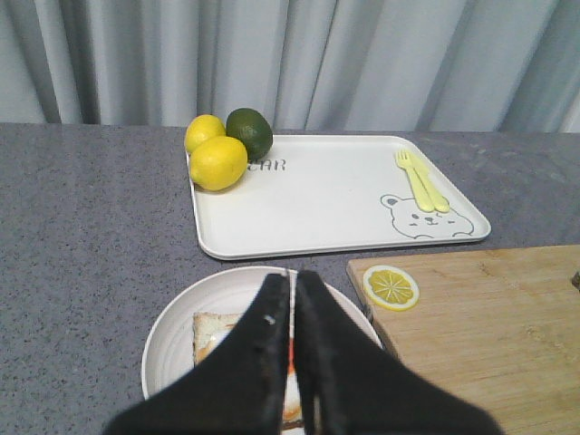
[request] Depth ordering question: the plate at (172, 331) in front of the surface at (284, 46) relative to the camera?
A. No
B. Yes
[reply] B
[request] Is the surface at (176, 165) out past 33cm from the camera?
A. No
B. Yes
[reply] B
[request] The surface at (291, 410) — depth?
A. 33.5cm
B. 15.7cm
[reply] A
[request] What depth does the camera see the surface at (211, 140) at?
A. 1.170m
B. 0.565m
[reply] B
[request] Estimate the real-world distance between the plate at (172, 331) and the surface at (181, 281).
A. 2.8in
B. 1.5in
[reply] A
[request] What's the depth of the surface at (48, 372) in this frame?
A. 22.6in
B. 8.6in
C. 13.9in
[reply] C
